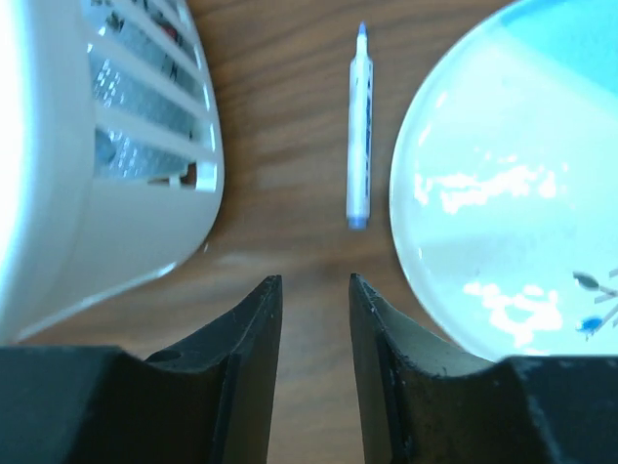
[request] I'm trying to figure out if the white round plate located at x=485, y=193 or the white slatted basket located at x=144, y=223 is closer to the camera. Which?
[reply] white slatted basket
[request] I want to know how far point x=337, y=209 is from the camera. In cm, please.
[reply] 22.5
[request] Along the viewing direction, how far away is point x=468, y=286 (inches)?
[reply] 8.0
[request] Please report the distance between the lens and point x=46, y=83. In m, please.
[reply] 0.088
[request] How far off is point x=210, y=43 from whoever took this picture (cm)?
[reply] 23.4
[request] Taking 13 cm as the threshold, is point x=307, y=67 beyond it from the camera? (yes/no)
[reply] yes
